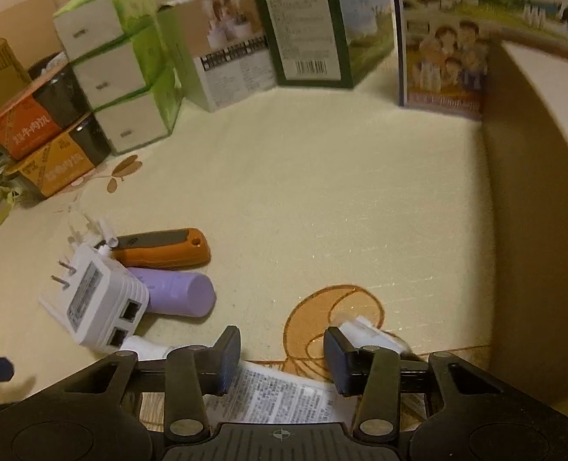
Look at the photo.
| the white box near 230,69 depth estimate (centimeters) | 44.1 |
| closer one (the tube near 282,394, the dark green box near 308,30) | tube |
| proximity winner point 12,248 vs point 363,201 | point 363,201 |
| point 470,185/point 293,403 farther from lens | point 470,185 |
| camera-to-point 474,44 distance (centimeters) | 26.6 |
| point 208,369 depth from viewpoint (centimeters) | 8.8 |
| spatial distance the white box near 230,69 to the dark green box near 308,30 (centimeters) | 12.9 |
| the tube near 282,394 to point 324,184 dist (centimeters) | 18.6 |
